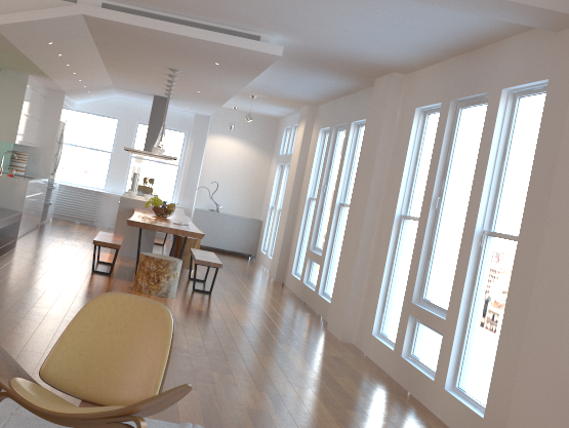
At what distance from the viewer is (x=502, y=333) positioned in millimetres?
5665

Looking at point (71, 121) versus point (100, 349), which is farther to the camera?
point (71, 121)

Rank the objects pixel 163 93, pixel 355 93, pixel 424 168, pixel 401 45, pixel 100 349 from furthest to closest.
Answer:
pixel 163 93 → pixel 355 93 → pixel 424 168 → pixel 401 45 → pixel 100 349

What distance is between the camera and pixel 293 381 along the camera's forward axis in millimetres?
6684

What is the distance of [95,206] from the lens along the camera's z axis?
58.0ft

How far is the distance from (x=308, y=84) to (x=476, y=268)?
17.5ft

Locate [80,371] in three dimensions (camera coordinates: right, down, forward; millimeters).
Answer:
(-893, 686, 3968)

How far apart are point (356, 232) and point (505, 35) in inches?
131

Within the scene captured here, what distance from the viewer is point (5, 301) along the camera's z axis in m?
7.49

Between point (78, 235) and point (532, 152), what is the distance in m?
10.1

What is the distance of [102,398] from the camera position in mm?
3914

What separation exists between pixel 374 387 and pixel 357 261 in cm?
216

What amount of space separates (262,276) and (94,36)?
5926 mm

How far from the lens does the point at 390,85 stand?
902 centimetres

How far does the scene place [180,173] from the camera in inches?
704

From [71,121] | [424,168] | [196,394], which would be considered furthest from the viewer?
[71,121]

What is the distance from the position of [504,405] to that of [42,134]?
36.5ft

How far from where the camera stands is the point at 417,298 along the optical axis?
7.52 metres

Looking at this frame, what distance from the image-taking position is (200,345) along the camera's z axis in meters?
7.33

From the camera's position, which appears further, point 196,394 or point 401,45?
point 401,45

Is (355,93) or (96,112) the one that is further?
(96,112)

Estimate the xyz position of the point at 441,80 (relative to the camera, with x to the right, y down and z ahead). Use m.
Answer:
(1.34, -1.14, 7.83)

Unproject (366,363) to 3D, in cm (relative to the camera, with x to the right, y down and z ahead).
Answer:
(71, 131, 808)
